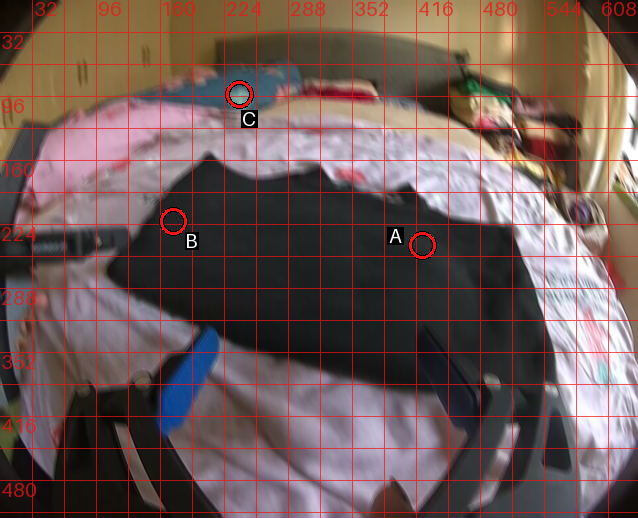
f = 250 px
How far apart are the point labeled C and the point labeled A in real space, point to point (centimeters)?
98.1 cm

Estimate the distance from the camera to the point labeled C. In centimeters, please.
79.6 cm

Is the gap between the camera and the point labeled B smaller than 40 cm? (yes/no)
yes

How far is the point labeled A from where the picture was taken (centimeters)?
21.3 cm

